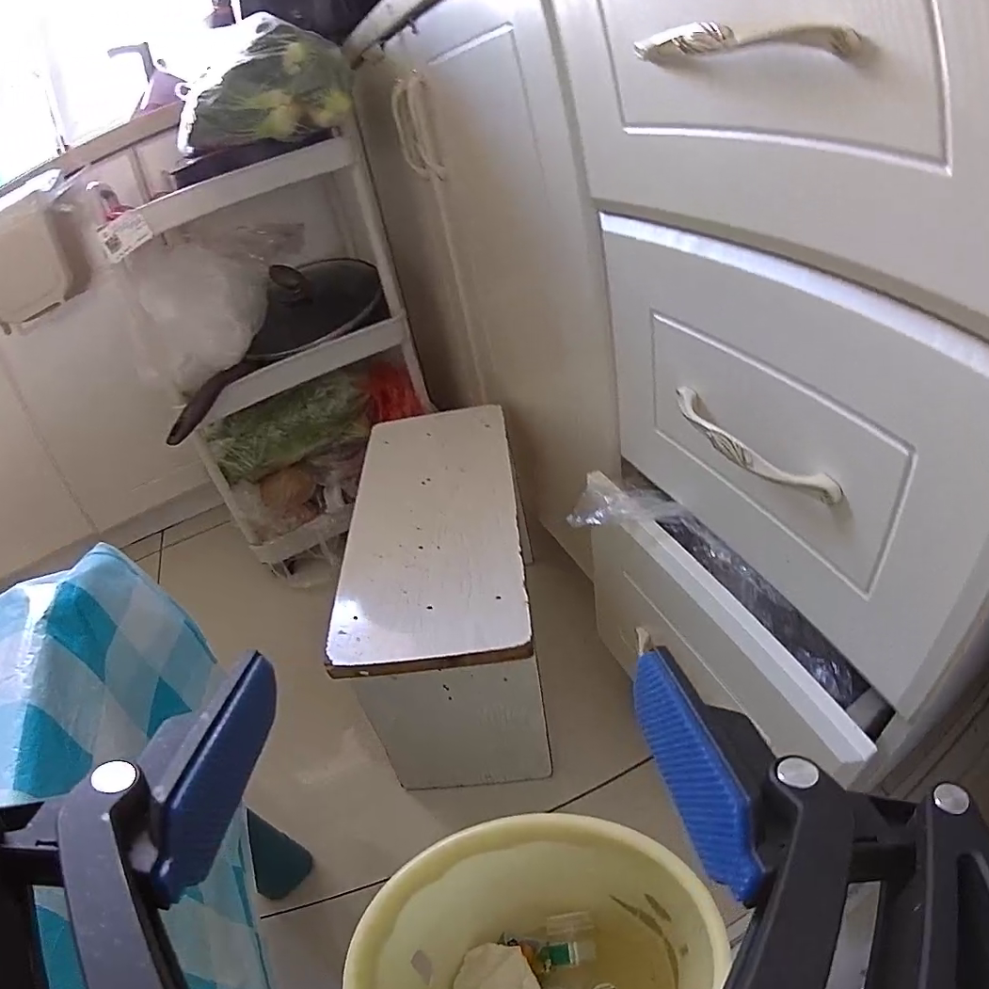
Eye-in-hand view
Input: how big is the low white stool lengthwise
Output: Roughly 43.6 centimeters at its longest.
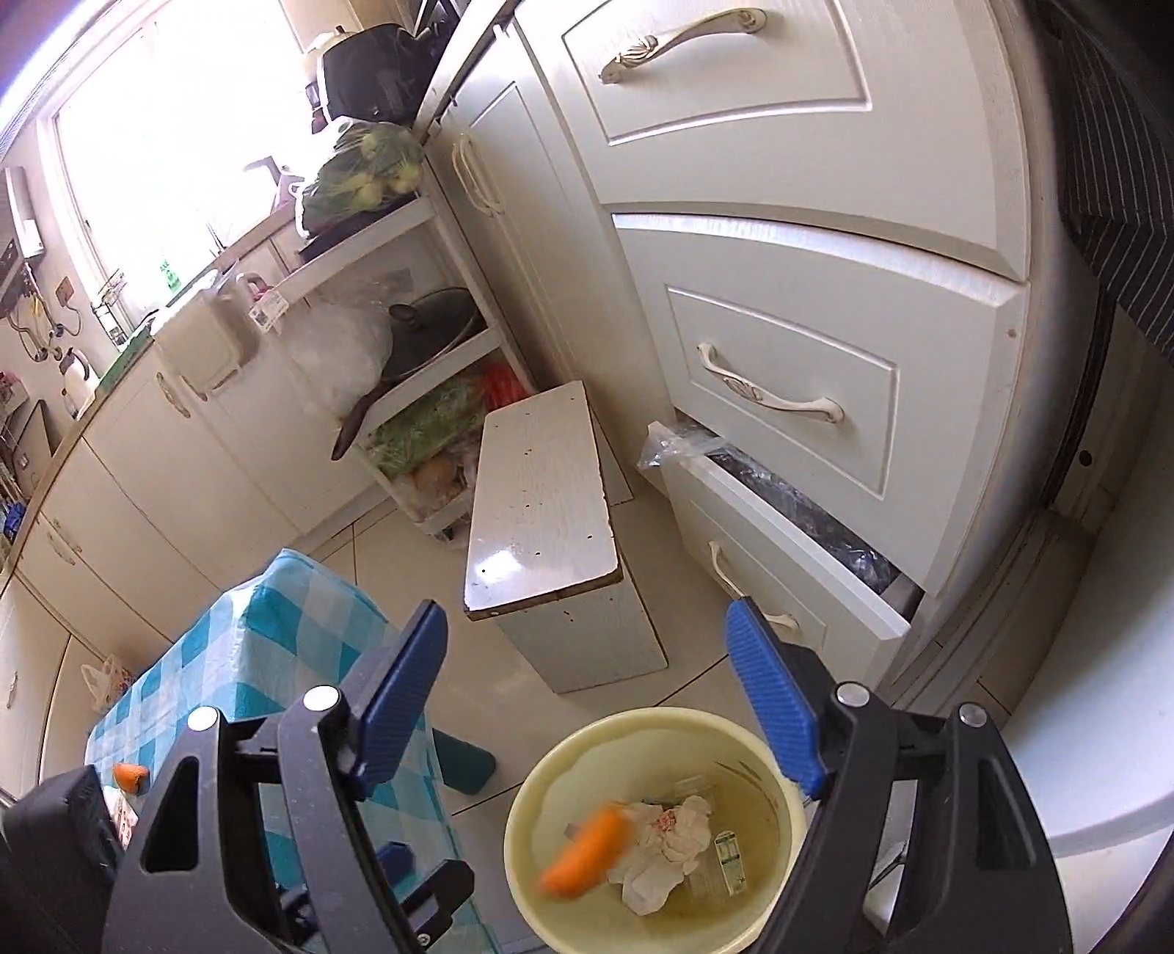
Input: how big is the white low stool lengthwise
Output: Roughly 43.9 centimeters at its longest.
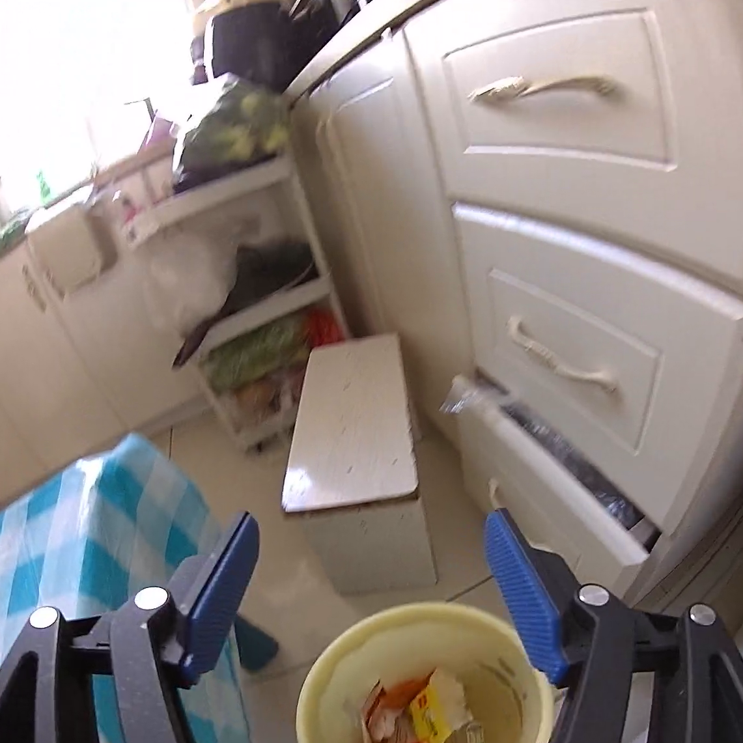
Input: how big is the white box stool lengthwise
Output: Roughly 44.1 centimeters at its longest.
